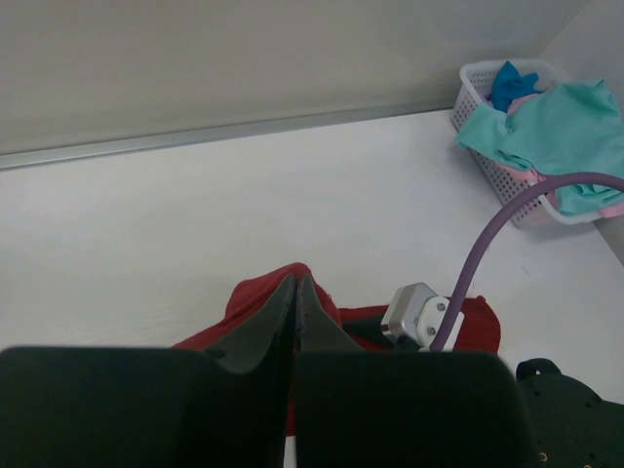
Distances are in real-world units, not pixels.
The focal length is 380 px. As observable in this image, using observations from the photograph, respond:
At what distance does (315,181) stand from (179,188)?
0.699 feet

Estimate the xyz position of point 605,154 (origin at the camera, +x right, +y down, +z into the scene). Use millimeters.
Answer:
(483, -136, 622)

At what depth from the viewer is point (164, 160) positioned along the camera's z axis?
1.895ft

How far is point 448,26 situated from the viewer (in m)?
0.63

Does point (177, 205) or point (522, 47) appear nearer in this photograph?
point (177, 205)

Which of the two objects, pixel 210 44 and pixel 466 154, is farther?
pixel 466 154

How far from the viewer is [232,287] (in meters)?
0.52

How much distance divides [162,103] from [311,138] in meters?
0.25

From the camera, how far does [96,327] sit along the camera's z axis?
0.46m

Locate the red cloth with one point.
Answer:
(258, 297)

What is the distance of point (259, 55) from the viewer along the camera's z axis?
1.769 feet

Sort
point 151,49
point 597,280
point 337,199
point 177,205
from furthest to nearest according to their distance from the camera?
point 597,280, point 337,199, point 177,205, point 151,49

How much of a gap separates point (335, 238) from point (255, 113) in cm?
25.5

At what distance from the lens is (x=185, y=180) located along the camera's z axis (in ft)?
1.88

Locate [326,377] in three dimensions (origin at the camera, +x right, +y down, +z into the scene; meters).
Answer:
(0.001, 0.012, 0.032)

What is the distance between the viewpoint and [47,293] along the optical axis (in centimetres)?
45.9

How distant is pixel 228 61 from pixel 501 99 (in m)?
0.54

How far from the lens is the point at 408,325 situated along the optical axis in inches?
9.82
